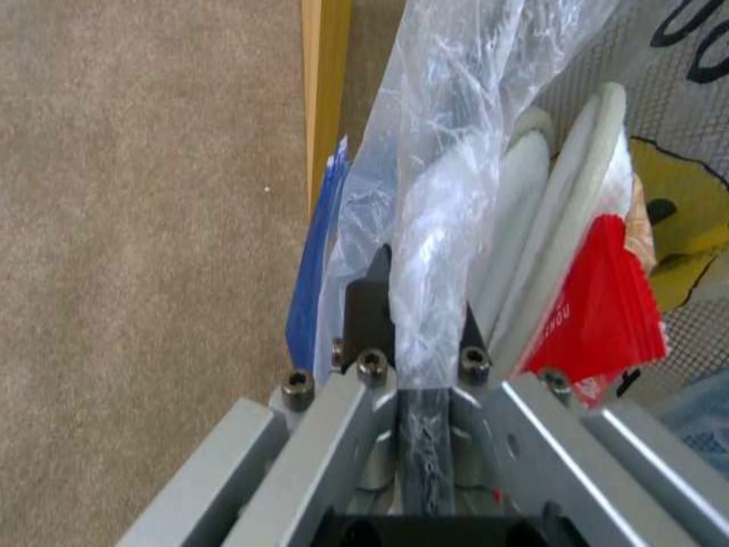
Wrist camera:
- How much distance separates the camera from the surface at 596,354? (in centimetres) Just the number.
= 13.4
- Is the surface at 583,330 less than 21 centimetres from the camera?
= Yes
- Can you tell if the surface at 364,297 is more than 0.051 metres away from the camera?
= Yes
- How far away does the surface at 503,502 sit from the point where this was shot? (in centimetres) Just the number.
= 9.1
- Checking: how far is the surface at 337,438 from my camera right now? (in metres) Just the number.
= 0.077
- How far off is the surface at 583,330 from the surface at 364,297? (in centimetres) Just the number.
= 8.4
